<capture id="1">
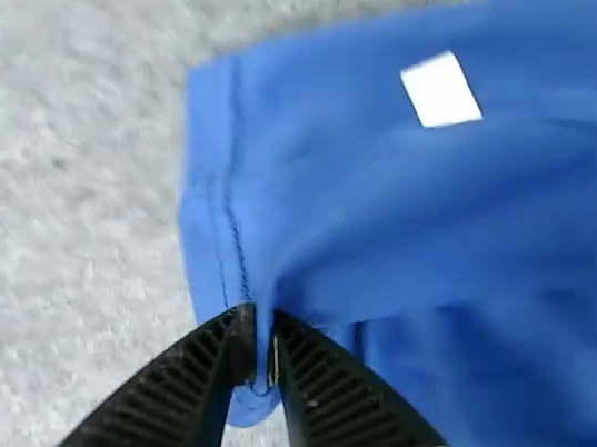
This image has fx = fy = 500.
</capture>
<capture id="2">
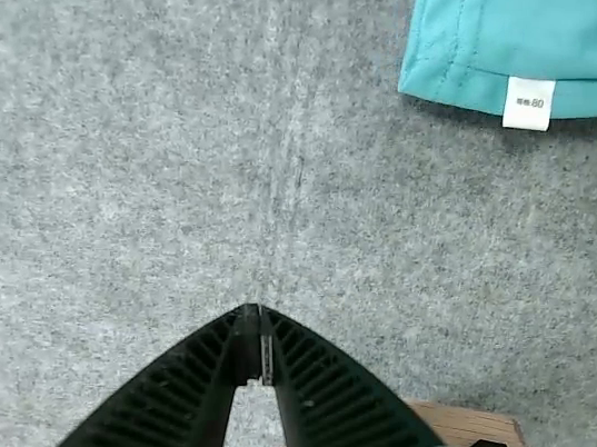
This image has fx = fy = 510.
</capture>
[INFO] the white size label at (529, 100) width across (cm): 1.5
